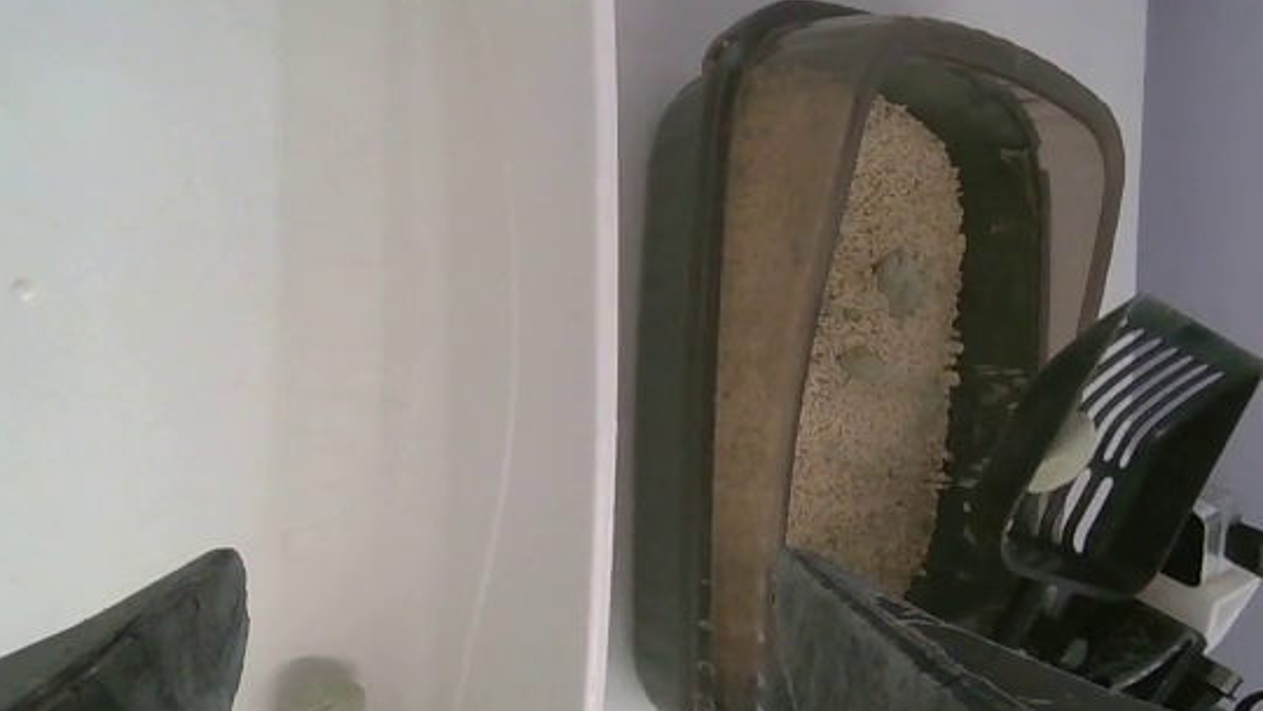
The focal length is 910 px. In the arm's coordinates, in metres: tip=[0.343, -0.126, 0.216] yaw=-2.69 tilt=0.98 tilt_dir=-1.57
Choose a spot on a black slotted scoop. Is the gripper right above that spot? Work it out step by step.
Black slotted scoop: at (1119, 429)
Where the gripper would land: (203, 498)
Error right in the picture ≈ 0.327 m
Error up in the picture ≈ 0.020 m
Picture right, in the arm's axes = (cos(yaw), sin(yaw)) = (cos(-2.69), sin(-2.69)) = (-0.900, -0.436)
Picture up, in the arm's axes = (-sin(yaw), cos(yaw)) = (0.436, -0.900)
Move = error right * picture right + error up * picture up = 0.327 * (-0.900, -0.436) + 0.020 * (0.436, -0.900) = (-0.286, -0.161) m
Goal = tip + move = (0.343, -0.126) + (-0.286, -0.161) = (0.057, -0.287) m
Distance to move = sqrt((-0.286)^2 + (-0.161)^2) = 0.328 m
Lined up (within 0.02 m)? 0.328 >= 0.02, so no
